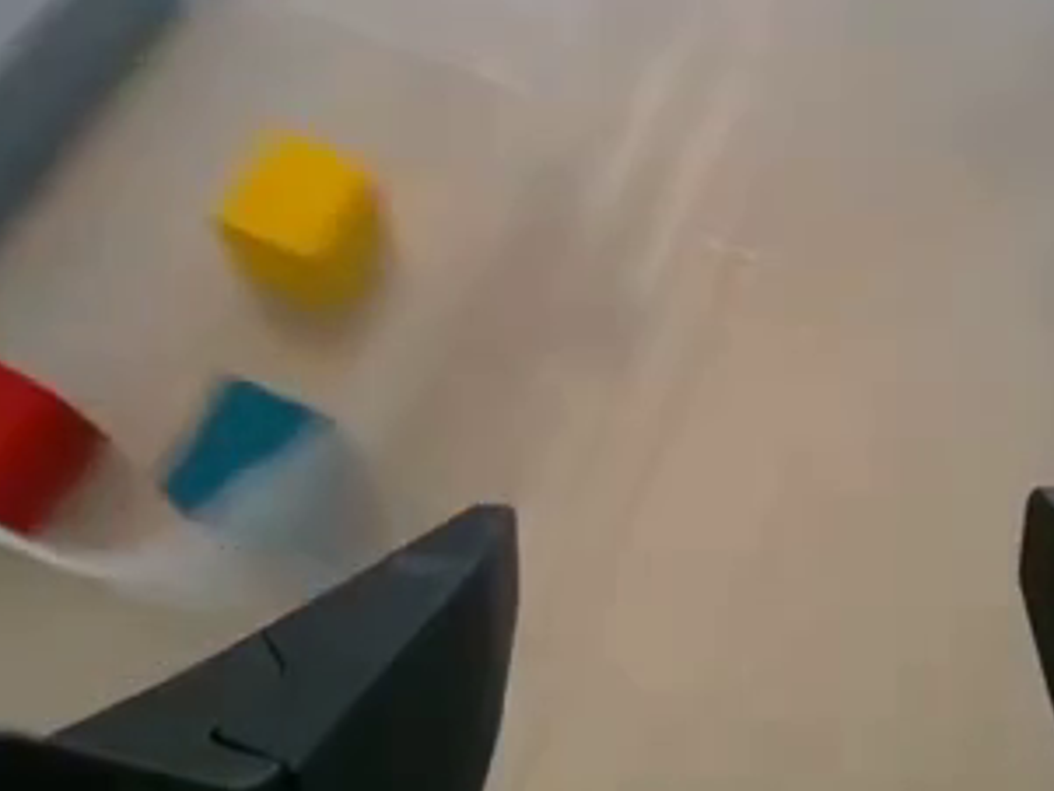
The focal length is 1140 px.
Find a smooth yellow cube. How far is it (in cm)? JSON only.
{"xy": [302, 211], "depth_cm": 27.2}
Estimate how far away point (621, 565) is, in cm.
26.9
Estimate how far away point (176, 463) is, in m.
0.244
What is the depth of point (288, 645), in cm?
7.2
